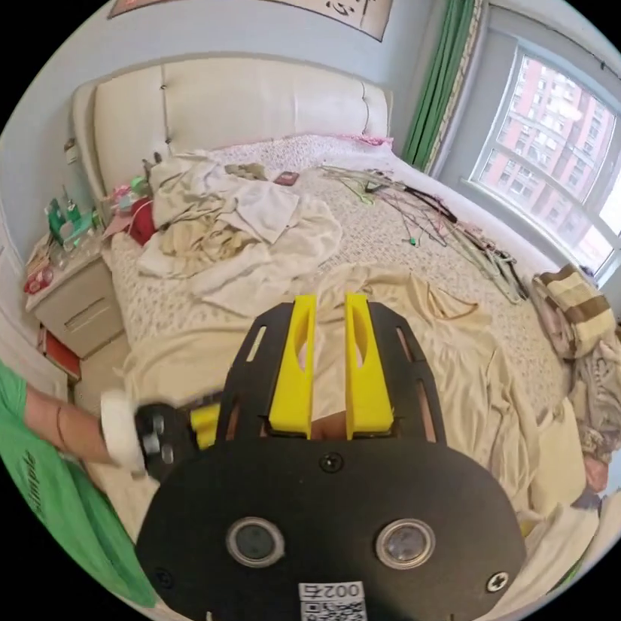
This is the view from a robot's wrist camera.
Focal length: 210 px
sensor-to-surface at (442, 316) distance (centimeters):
49.7
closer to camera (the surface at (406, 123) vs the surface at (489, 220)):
surface at (489, 220)
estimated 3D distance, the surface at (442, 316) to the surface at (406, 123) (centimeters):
235.4
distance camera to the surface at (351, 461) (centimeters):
4.6
